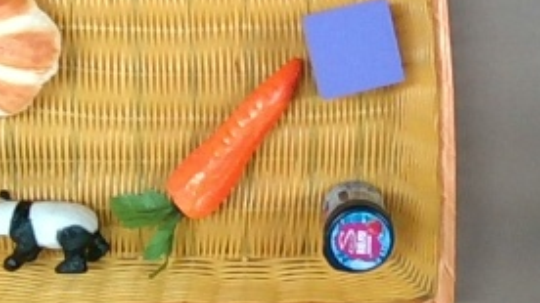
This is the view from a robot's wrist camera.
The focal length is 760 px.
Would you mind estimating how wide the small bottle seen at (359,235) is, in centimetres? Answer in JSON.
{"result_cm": 4.6}
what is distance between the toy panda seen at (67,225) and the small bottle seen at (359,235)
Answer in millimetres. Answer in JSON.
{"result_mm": 216}
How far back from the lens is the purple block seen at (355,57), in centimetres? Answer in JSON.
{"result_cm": 52.9}
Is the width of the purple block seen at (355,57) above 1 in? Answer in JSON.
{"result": true}
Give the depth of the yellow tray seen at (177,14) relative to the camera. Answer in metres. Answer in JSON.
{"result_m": 0.583}
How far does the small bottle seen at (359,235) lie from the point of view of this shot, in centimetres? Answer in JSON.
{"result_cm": 51.3}
